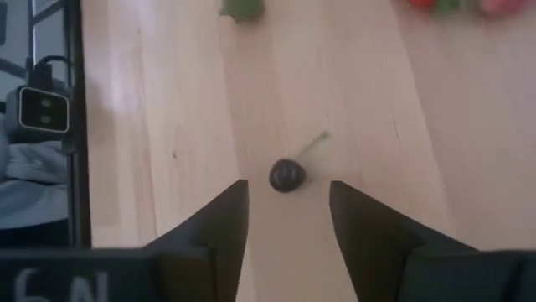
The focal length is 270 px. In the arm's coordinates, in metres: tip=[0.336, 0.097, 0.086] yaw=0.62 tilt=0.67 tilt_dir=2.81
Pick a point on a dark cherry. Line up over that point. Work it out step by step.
Dark cherry: at (286, 175)
Where the gripper would land: (336, 197)
Gap right in the picture ≈ -0.031 m
Gap up in the picture ≈ 0.016 m
Picture right, in the arm's axes = (cos(yaw), sin(yaw)) = (cos(0.62), sin(0.62)) = (0.814, 0.581)
Picture up, in the arm's axes = (-sin(yaw), cos(yaw)) = (-0.581, 0.814)
Move = gap right * picture right + gap up * picture up = -0.031 * (0.814, 0.581) + 0.016 * (-0.581, 0.814) = (-0.035, -0.005) m
Goal = tip + move = (0.336, 0.097) + (-0.035, -0.005) = (0.301, 0.092) m
Length of the move = sqrt((-0.035)^2 + (-0.005)^2) = 0.035 m
Lined up already (within 0.02 m)? 0.035 >= 0.02, so no
